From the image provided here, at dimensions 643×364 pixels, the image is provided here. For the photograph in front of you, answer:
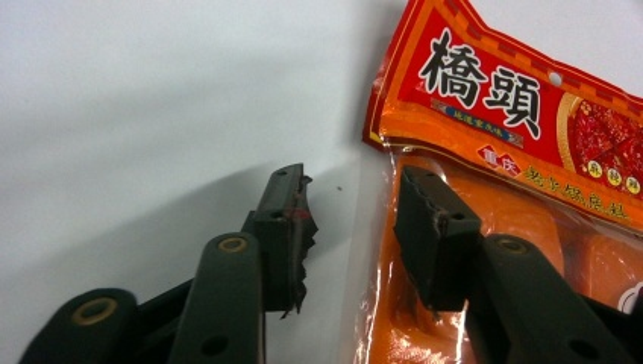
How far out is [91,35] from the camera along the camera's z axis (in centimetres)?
12.1

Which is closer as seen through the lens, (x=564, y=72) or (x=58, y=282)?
(x=58, y=282)

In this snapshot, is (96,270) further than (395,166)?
No

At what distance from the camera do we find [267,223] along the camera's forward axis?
74 millimetres

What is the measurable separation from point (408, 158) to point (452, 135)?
2.2 centimetres

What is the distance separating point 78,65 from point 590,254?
0.688 ft

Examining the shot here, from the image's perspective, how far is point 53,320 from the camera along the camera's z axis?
0.05 metres

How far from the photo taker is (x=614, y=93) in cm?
17.5

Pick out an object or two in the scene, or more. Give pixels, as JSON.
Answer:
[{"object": "orange snack pack", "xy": [486, 226]}]

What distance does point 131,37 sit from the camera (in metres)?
0.12

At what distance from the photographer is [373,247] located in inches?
5.05

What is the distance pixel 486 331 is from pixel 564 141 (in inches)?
5.31

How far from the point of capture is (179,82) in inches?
4.95

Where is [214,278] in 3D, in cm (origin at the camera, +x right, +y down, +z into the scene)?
(-2.0, 1.8, 6.1)

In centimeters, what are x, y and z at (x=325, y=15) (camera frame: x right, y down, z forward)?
(0.2, -7.8, 15.4)

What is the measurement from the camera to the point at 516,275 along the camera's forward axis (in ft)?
0.20

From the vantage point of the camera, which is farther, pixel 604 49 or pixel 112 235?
pixel 604 49

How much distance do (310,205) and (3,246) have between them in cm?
9.5
